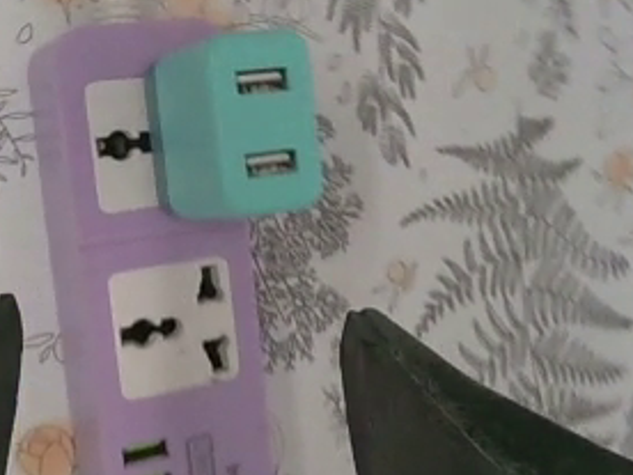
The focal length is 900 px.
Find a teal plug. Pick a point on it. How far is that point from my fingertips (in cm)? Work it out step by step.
Where the fingertips would meet: pixel (179, 326), depth ≈ 14.9 cm
Teal plug: pixel (235, 115), depth ≈ 19.5 cm
Forward = object depth − fingertip depth = 19.5 − 14.9 = 4.6 cm
Right of the fingertips ≈ 1.1 cm
Down from the fingertips ≈ -3.9 cm
Distance = √(forward² + right² + down²) = √(4.6² + 1.1² + (-3.9)²) = 6.1 cm
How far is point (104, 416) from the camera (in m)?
0.234
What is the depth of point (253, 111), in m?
0.196
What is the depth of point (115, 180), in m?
0.233
